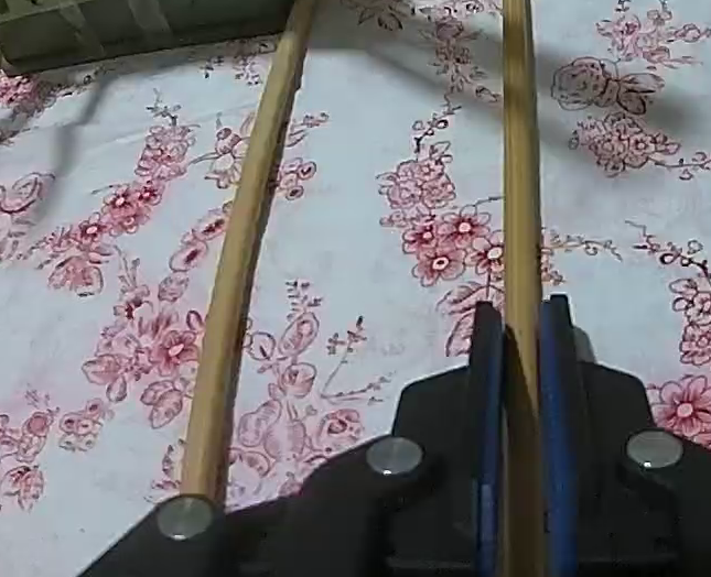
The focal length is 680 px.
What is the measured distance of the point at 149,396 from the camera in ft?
0.488

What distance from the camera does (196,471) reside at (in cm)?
13.4

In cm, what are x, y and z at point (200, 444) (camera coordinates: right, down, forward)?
(-3.3, 3.3, 13.7)

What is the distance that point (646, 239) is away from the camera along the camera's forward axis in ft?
0.446

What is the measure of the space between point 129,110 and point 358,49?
76mm

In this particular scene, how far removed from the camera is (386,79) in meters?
0.181

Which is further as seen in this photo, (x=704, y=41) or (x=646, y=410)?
(x=704, y=41)

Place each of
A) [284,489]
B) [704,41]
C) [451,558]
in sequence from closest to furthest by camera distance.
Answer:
[451,558] → [284,489] → [704,41]

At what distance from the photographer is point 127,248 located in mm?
173

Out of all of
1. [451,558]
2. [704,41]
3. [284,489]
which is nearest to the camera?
[451,558]

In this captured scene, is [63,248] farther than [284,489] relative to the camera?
Yes

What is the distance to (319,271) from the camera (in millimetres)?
154

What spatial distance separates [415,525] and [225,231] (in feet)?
0.354

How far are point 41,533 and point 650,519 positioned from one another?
5.12 inches

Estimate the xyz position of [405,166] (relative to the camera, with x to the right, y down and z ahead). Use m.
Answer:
(0.012, -0.030, 0.164)

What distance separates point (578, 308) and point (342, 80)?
0.313 ft

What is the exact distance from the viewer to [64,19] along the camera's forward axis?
21.2cm

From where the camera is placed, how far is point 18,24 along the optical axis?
21.7 cm

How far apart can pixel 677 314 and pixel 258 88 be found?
13.1cm

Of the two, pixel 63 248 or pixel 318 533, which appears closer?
pixel 318 533

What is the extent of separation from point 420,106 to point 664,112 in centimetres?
6.4

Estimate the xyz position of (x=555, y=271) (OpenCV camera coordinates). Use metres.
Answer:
(0.042, -0.003, 0.138)

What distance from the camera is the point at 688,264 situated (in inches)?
5.13
